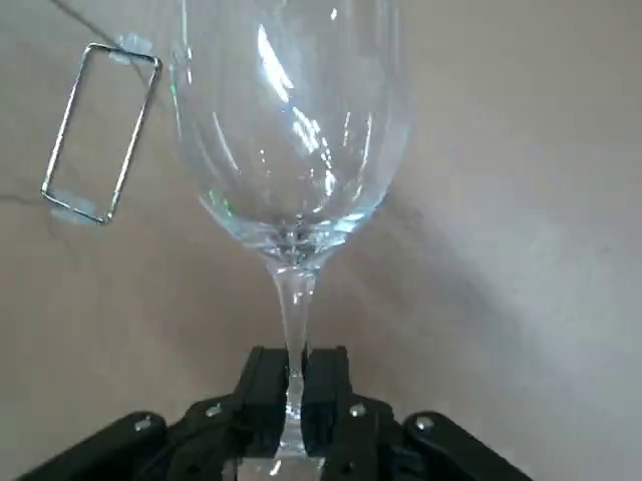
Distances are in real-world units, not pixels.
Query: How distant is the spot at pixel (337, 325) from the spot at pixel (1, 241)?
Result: Best guess: 0.466 meters.
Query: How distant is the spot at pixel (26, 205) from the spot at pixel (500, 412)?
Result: Best guess: 0.582 meters.
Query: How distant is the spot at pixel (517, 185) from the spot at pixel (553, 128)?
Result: Best guess: 0.052 meters.
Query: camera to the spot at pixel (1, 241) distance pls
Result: Approximately 0.503 meters.
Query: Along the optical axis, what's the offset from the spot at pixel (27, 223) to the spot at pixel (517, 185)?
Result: -0.178 meters, approximately.
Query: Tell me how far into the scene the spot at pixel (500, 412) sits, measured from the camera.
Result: The spot at pixel (500, 412) sits about 0.302 meters away.
